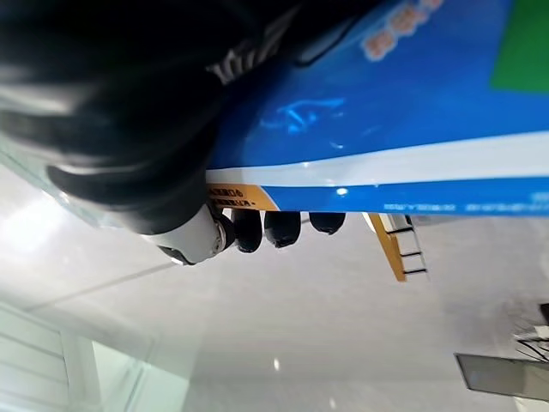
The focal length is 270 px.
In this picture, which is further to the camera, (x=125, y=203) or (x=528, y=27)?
(x=125, y=203)

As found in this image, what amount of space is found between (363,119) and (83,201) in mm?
67

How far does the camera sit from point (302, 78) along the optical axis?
0.201 ft

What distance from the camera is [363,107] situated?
0.051m

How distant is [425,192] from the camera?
5.5 centimetres

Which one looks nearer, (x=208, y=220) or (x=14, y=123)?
(x=14, y=123)

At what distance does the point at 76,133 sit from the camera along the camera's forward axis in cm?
5.3

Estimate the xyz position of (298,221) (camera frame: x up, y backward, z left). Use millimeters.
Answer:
(-2, -136, -18)

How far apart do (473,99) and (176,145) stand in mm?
57

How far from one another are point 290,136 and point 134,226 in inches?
2.07

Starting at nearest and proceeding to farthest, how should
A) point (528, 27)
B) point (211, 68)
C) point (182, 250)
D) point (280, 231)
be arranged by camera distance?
point (528, 27) → point (211, 68) → point (182, 250) → point (280, 231)

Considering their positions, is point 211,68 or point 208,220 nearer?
point 211,68

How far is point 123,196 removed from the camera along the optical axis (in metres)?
0.067

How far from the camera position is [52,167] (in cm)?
6.1

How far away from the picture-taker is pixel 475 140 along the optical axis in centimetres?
4.4

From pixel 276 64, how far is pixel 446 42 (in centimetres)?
3.8

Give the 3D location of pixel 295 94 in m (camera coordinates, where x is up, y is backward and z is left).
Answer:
(0.028, -0.062, -0.008)

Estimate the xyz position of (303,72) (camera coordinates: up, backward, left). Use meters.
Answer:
(0.033, -0.061, -0.009)

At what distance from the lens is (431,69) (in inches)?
1.69

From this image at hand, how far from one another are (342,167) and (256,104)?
1.15 inches

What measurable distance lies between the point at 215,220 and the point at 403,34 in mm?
81

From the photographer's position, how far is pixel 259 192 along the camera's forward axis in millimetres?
88

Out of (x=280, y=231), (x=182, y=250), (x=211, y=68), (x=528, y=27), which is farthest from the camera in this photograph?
(x=280, y=231)
